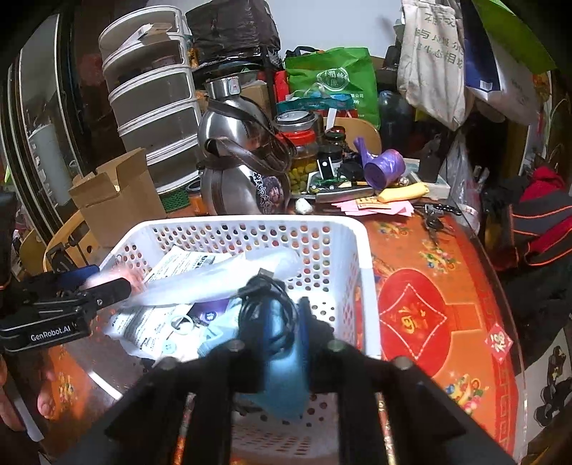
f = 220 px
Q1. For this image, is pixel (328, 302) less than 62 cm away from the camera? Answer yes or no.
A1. Yes

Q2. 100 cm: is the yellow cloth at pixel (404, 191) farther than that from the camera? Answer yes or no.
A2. No

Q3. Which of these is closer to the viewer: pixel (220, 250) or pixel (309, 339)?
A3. Weighing pixel (220, 250) against pixel (309, 339) for camera distance, the nearer is pixel (309, 339).

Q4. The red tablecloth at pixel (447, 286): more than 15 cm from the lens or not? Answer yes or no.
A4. Yes

